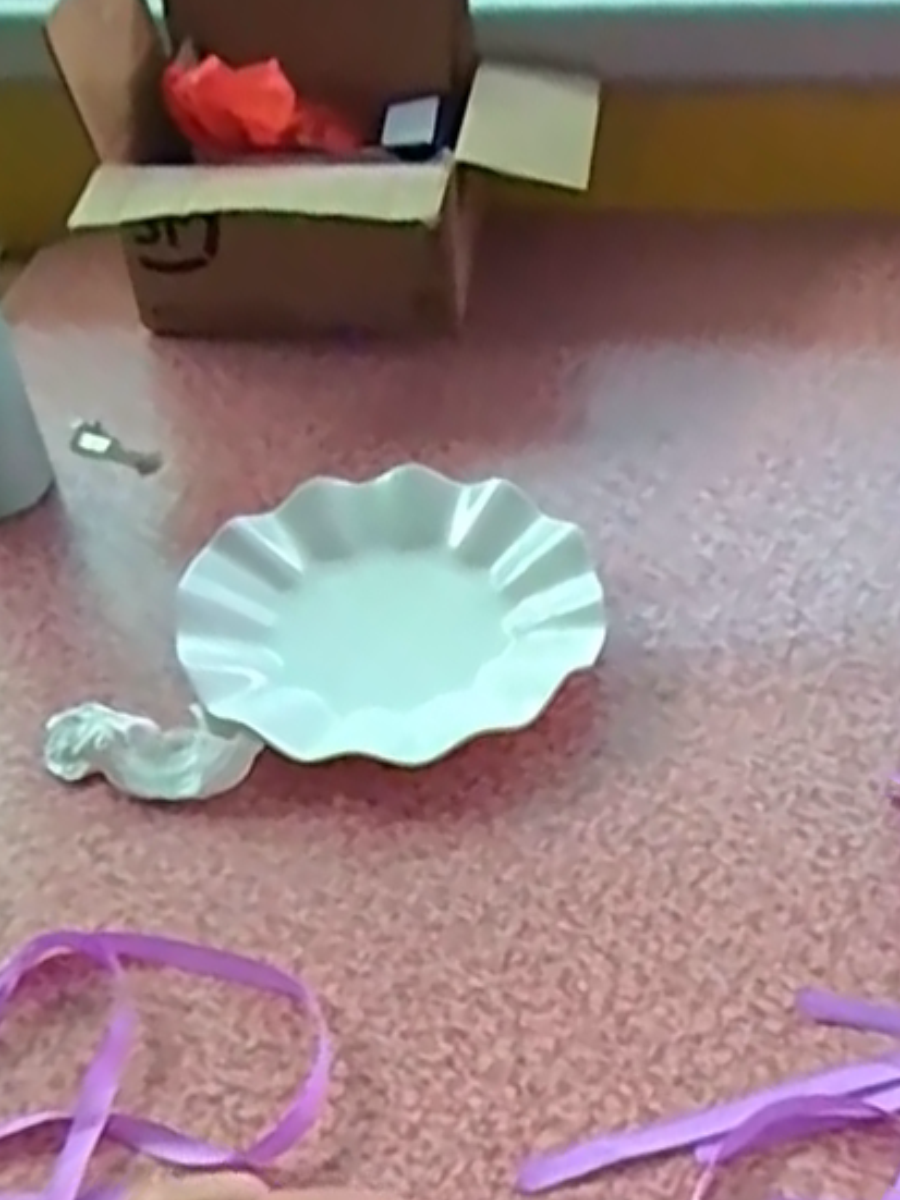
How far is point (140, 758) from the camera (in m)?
0.521
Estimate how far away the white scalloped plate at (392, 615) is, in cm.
58.1
